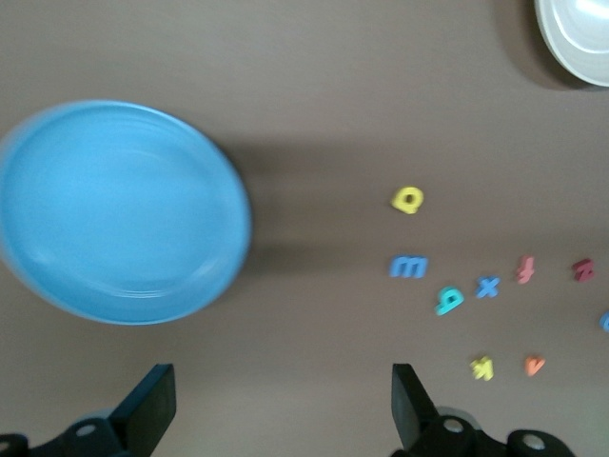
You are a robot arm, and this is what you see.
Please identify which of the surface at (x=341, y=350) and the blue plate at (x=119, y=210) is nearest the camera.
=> the blue plate at (x=119, y=210)
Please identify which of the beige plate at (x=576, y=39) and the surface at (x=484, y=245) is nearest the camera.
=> the beige plate at (x=576, y=39)
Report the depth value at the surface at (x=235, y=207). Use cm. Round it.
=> roughly 32 cm
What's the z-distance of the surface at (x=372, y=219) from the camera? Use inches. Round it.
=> roughly 15 in
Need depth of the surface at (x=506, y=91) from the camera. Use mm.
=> roughly 346 mm
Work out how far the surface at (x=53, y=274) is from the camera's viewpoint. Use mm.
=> roughly 316 mm
